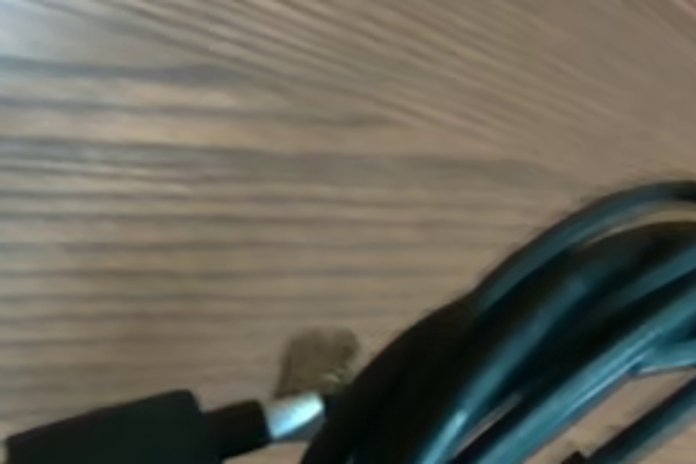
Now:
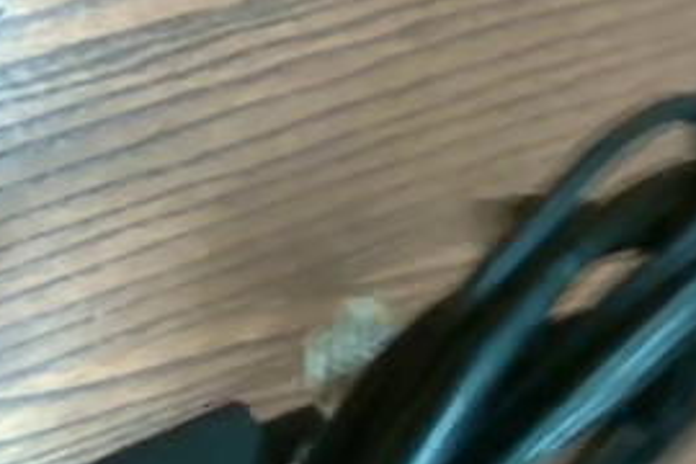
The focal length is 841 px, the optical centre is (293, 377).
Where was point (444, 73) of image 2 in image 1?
[436, 264]
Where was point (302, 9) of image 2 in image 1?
[341, 173]
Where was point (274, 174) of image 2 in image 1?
[269, 305]
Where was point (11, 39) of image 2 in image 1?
[91, 118]
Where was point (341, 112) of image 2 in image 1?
[343, 270]
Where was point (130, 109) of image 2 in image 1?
[169, 211]
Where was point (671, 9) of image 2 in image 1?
hidden
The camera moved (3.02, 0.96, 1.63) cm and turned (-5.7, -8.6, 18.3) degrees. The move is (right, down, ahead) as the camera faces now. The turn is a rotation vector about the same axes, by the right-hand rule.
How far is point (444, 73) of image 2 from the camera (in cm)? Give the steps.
Same point in image 1: (436, 264)
Lens distortion: small
Without the rotation = (436, 264) rotated by (5.7, 8.6, -18.3) degrees = (513, 111)
Shift in x = 513 - 444 = 69 px
Pixels from centre = 513 - 293 = 220 px
Depth = (focal length * move right - pixels from centre * move ahead) / shift = (841 * 3.02 - 220 * 1.63) / 69 = (2539.82 - 358.6) / 69 = 2181.22 / 69 = 31.6 cm
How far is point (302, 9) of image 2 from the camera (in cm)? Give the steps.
Same point in image 1: (341, 173)
Lens distortion: small
Without the rotation = (341, 173) rotated by (5.7, 8.6, -18.3) degrees = (387, 54)
Shift in x = 387 - 302 = 85 px
Pixels from centre = 387 - 293 = 94 px
Depth = (focal length * move right - pixels from centre * move ahead) / shift = (841 * 3.02 - 94 * 1.63) / 85 = (2539.82 - 153.22) / 85 = 2386.6 / 85 = 28.1 cm
